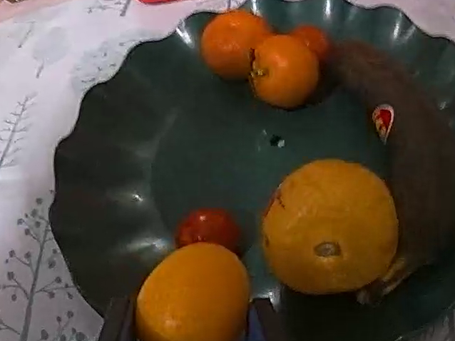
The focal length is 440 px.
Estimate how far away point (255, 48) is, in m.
0.223
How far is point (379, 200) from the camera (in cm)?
14.6
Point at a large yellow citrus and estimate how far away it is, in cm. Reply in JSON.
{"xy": [329, 227], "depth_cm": 14.7}
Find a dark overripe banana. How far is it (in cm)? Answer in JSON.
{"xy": [417, 134], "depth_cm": 17.3}
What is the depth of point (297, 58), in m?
0.212
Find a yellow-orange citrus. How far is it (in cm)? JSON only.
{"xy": [192, 305], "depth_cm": 10.3}
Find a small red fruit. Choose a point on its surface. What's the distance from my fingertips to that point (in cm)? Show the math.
Where the fingertips would meet: pixel (193, 316), depth ≈ 12.9 cm
Small red fruit: pixel (208, 228), depth ≈ 18.4 cm
Ahead = object depth - fingertip depth = 18.4 - 12.9 = 5.5 cm
Right of the fingertips ≈ 0.7 cm
Down from the fingertips ≈ -2.3 cm
Straight-line distance = √(ahead² + right² + down²) = √(5.5² + 0.7² + (-2.3)²) = 6.0 cm
